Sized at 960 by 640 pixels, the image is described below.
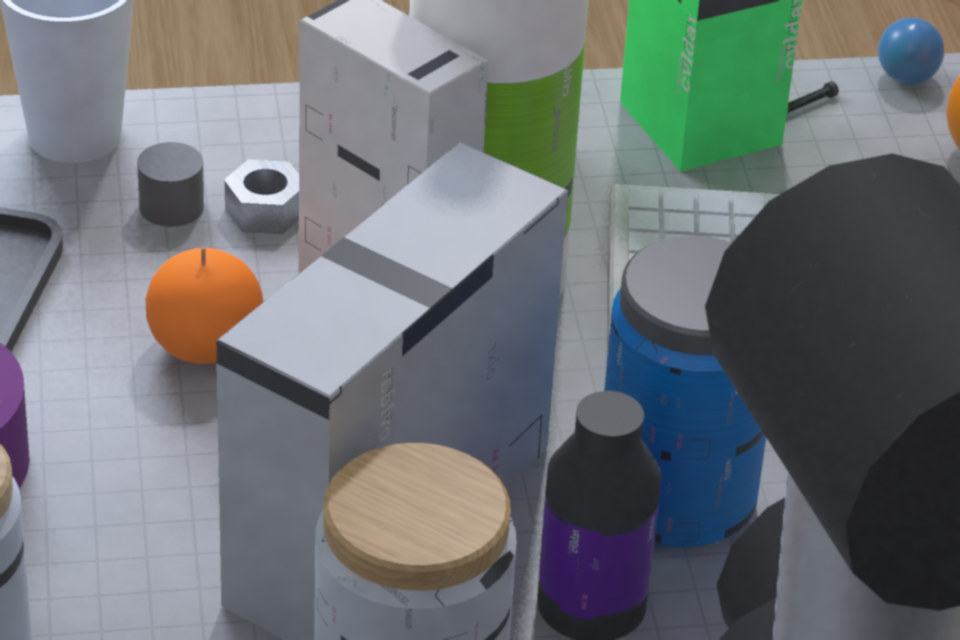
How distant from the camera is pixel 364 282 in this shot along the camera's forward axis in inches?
50.06

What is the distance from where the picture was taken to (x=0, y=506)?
122.7 cm

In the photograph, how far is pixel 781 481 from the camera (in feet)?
4.67

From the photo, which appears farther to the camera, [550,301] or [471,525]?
[550,301]

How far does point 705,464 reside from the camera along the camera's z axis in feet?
4.41

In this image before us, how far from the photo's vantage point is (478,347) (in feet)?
4.32

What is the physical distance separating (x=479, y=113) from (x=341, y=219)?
0.333ft

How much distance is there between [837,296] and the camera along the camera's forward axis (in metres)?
0.91

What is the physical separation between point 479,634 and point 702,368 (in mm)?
172

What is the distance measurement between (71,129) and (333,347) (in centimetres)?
39.8

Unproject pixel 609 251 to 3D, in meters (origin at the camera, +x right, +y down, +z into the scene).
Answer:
(0.070, -0.037, 1.552)

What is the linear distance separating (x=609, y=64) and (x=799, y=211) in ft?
7.21

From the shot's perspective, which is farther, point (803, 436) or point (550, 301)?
point (550, 301)

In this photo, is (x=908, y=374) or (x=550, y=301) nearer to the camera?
(x=908, y=374)

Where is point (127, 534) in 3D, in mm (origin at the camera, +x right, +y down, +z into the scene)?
(-168, 102, 1375)

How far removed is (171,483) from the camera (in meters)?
1.40

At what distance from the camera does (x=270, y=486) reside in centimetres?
126.9

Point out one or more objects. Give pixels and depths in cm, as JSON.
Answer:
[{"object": "box", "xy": [386, 365], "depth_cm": 124.5}, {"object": "ball", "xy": [911, 51], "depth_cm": 166.7}]
